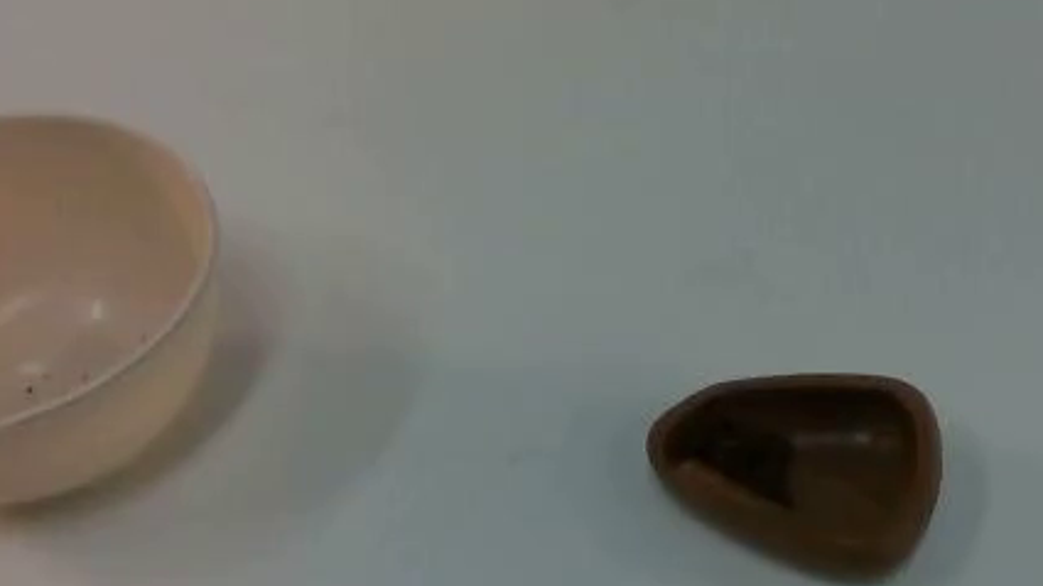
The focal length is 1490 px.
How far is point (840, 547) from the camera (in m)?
0.46
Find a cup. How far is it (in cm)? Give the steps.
Pixel: (806, 467)
Edge pixels: (658, 479), (941, 479)
Span in the image = 941 − 658 = 283 px
True span ≈ 9.0 cm
Distance = focal length × true span / span in the image = 1490 × 9.0 / 283 = 47.4 cm
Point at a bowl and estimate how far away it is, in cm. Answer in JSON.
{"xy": [57, 302], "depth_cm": 53.6}
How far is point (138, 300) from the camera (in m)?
0.53
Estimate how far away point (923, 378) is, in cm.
52.5
